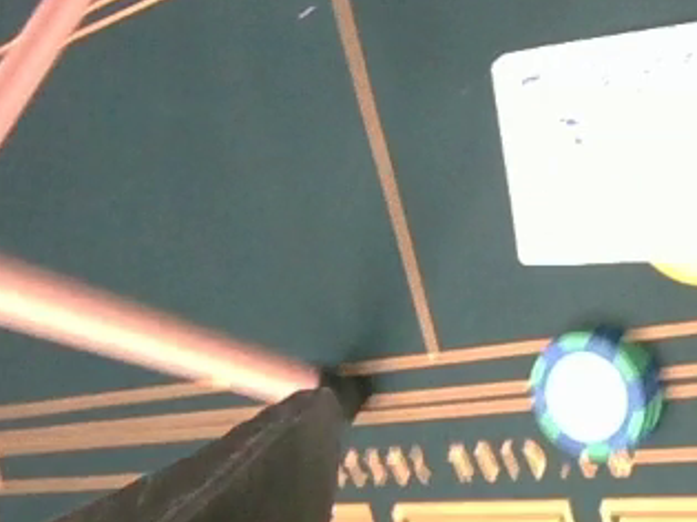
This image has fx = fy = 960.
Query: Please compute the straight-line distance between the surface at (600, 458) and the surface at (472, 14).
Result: 5.7 in
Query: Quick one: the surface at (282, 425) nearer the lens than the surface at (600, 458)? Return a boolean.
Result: True
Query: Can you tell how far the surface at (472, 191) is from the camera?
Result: 12.4 in
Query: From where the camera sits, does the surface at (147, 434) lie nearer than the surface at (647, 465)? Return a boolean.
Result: False
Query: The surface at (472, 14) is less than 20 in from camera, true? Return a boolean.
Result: True
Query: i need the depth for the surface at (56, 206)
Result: 18.3 in
